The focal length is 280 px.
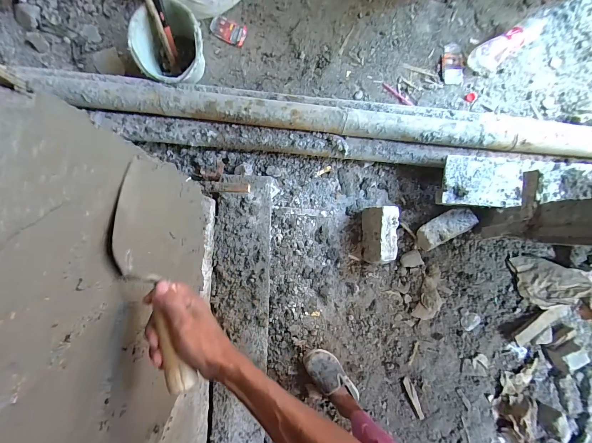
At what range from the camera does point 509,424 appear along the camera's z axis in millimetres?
1111

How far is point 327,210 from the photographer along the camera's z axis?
1.056 metres

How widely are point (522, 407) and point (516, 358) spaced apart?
0.579 feet

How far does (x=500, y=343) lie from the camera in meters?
1.136

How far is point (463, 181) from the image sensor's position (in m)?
0.944

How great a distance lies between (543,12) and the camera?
1.185m

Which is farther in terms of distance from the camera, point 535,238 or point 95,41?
point 95,41

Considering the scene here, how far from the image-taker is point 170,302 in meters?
0.329

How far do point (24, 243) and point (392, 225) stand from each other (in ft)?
3.056

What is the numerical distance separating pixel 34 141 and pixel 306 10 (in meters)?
1.195

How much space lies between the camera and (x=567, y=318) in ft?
3.810

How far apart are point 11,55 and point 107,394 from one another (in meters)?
1.340

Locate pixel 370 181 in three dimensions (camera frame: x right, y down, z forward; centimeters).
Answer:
(28.3, -15.2, 107.5)

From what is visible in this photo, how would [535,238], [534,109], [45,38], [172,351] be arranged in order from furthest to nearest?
1. [534,109]
2. [45,38]
3. [535,238]
4. [172,351]

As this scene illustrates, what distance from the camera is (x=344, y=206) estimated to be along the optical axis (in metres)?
1.064

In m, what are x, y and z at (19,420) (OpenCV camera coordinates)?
(-0.218, 0.157, 0.223)

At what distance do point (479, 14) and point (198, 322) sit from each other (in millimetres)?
1534

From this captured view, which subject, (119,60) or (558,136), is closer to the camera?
(558,136)

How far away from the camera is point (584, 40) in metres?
1.208

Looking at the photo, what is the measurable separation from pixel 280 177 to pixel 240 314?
509mm

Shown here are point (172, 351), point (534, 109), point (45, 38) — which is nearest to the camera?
point (172, 351)

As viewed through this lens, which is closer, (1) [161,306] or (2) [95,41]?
(1) [161,306]

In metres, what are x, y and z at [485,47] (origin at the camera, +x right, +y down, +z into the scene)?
(0.730, -0.669, 1.084)
